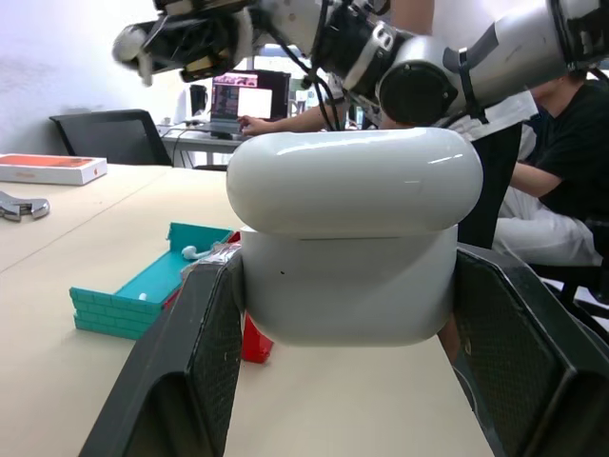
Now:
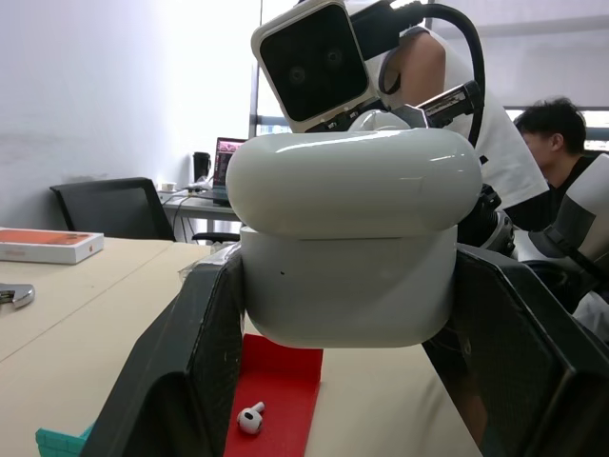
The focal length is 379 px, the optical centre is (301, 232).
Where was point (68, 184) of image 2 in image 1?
[67, 115]
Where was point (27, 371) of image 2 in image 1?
[52, 262]
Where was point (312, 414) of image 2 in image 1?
hidden
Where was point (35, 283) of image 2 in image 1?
[48, 198]
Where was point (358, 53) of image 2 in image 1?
out of view
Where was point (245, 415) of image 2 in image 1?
hidden
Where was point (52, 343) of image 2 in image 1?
[70, 243]
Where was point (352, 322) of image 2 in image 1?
moved
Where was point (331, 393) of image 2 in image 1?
hidden
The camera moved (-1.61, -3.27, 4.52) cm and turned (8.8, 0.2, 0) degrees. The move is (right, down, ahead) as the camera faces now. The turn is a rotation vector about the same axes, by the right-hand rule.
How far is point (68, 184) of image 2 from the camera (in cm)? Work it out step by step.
In image 1: (67, 115)
Lens distortion: small
Corrected for the turn = (67, 115) rotated by (-8.8, -0.2, 0) degrees = (73, 176)
Parallax in y = 176 − 184 = -8 px, too small to triangulate
Depth by eye ≈ 102.0 cm
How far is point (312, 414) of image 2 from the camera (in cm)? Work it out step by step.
In image 1: hidden, so can't triangulate
Depth by eye ≈ 29.4 cm
